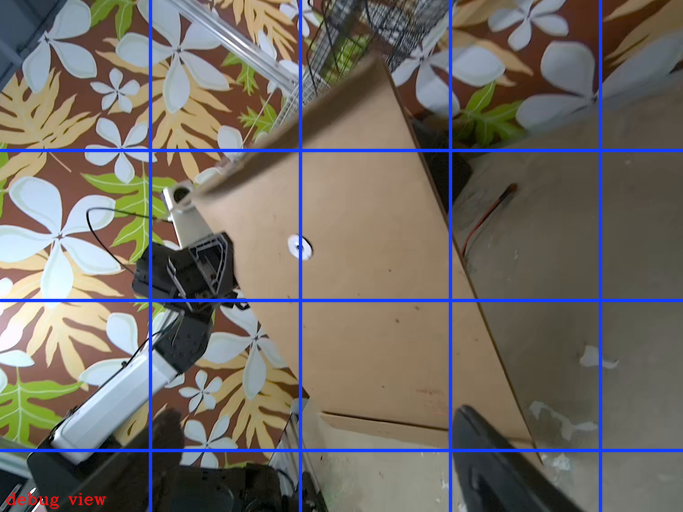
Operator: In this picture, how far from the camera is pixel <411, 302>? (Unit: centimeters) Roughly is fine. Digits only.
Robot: 23
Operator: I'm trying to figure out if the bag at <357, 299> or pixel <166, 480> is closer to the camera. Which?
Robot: pixel <166, 480>
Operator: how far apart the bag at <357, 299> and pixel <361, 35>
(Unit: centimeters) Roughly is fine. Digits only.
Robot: 53
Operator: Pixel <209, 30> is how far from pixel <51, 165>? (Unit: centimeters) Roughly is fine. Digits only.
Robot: 48
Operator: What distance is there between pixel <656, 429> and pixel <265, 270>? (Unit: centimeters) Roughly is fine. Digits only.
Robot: 35
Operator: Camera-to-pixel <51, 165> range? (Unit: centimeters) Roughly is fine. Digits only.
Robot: 62
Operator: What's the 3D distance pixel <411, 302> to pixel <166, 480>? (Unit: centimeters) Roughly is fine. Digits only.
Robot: 18
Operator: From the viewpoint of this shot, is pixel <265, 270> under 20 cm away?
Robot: no
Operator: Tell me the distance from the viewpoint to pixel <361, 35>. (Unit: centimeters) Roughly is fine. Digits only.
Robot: 57
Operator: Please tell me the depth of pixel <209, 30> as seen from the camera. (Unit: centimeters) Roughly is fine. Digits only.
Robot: 74
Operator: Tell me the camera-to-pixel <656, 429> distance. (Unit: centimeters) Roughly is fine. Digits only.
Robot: 27
